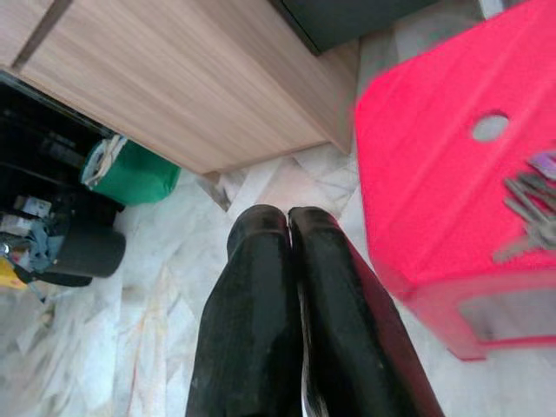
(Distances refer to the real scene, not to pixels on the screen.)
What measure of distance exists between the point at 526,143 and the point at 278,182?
2.827 ft

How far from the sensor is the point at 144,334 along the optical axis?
130.1 centimetres

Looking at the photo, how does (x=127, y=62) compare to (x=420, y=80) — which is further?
(x=127, y=62)

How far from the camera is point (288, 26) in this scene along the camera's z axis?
2.682ft

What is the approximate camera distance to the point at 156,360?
1205 mm

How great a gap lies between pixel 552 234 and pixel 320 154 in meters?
0.829

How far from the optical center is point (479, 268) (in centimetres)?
27.7

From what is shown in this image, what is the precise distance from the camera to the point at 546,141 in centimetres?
28.2

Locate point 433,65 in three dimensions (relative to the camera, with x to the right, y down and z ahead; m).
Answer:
(0.169, -0.153, 0.382)

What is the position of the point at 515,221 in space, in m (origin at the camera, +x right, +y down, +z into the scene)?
(0.186, 0.014, 0.273)

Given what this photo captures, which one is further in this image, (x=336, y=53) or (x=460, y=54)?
(x=336, y=53)

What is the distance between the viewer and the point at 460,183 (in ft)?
1.025

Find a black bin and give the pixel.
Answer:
(82, 248)

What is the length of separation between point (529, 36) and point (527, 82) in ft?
0.172

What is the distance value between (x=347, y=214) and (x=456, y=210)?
0.611 m

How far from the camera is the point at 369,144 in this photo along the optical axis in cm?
39.6

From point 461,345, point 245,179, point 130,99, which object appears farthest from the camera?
point 245,179

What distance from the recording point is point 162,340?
4.005 ft
